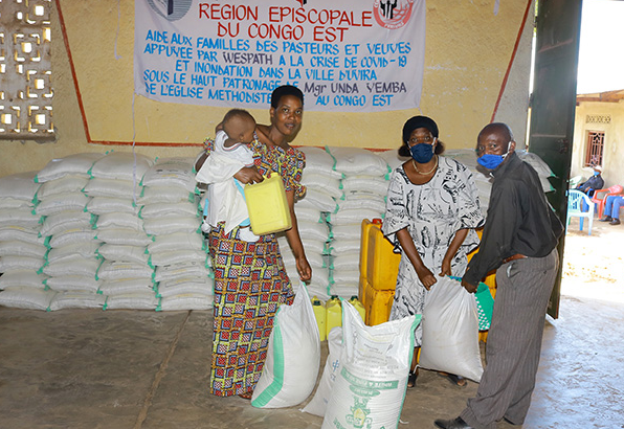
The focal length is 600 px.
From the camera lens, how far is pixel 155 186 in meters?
4.98

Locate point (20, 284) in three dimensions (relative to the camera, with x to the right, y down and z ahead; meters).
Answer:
(-2.45, 0.58, 5.05)

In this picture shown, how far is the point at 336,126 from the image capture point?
5.84 meters

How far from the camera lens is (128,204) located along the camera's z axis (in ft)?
16.2

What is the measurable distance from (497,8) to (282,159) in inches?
136

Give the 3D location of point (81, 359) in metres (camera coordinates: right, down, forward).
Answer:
(-1.56, 0.98, 4.06)

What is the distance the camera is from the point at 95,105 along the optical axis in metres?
5.69

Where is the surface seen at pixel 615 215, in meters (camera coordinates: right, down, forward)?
(6.60, 0.01, 12.91)

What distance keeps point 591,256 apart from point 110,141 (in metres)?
7.15

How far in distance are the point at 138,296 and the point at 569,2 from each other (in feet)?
14.6

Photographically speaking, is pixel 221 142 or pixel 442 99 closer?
pixel 221 142

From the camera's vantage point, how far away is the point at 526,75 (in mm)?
5908

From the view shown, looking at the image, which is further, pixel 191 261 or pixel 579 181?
pixel 579 181

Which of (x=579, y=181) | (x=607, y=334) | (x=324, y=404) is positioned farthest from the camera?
(x=579, y=181)

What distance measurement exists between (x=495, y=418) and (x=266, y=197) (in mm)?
1647

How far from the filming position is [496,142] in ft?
9.76

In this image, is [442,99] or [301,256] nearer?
[301,256]

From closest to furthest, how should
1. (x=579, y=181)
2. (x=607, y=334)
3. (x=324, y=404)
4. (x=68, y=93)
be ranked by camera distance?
1. (x=324, y=404)
2. (x=607, y=334)
3. (x=68, y=93)
4. (x=579, y=181)

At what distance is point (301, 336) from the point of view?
324cm

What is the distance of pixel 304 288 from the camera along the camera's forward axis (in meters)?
3.22

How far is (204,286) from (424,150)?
2.49 m

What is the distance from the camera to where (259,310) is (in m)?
3.42

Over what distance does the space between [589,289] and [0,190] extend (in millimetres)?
5916
